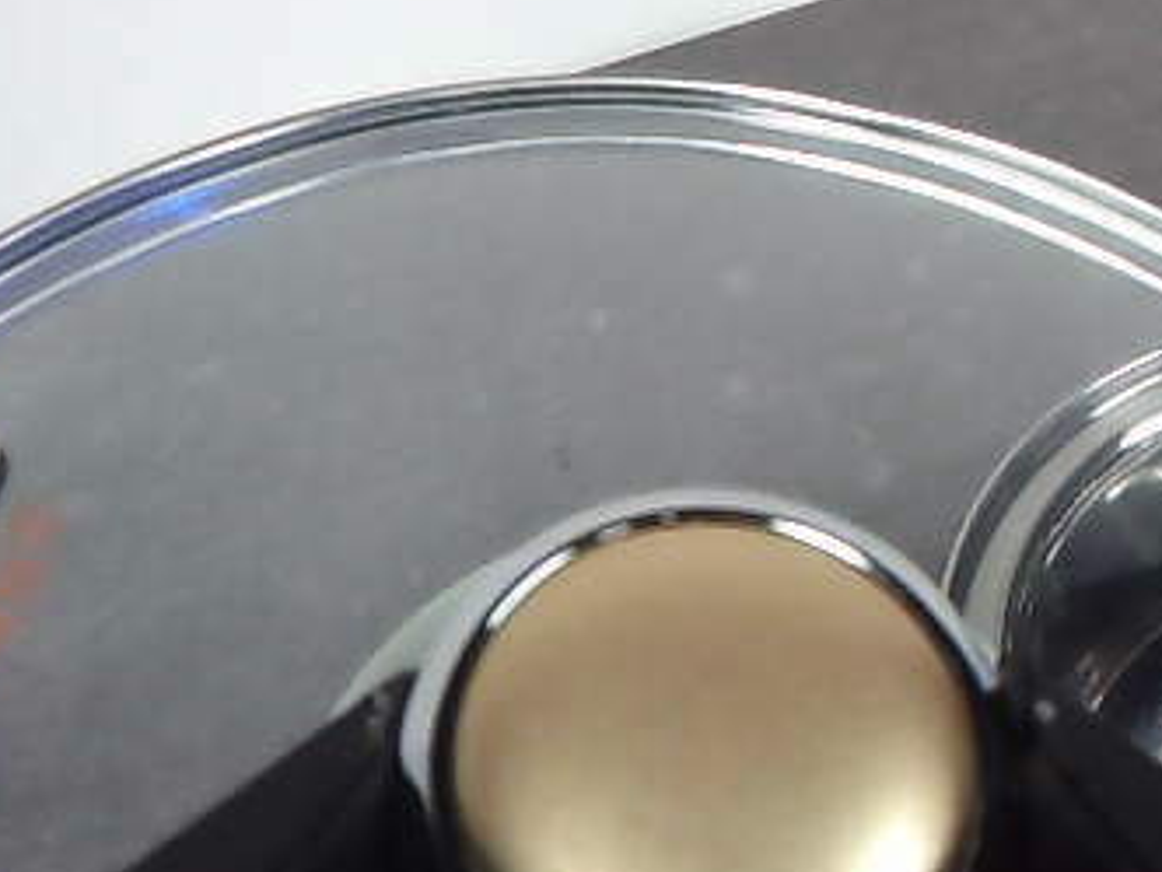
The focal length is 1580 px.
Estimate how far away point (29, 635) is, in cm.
17.8
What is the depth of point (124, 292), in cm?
19.6
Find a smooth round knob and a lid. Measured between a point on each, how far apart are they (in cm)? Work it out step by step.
Smooth round knob: at (719, 796), depth ~ 10.6 cm
Lid: at (40, 569), depth ~ 18.1 cm
Gap across the image ~ 7.7 cm
Depth gap = 18.1 - 10.6 = 7.5 cm
Straight-line distance = sqrt(gap across the image**2 + depth gap**2) = sqrt(7.7**2 + 7.5**2) = 10.7 cm
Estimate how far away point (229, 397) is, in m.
0.191
